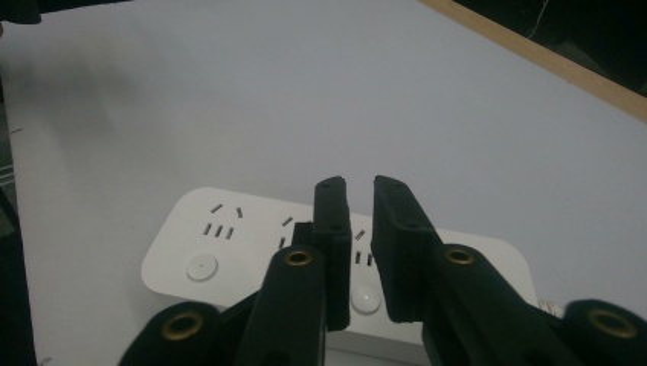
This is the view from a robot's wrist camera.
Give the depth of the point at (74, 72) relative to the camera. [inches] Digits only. 12.6
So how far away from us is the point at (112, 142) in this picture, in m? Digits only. 0.265
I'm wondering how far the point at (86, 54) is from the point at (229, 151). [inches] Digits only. 8.5
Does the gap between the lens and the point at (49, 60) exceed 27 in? no
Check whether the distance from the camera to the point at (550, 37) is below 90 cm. no
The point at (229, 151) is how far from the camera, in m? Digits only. 0.268
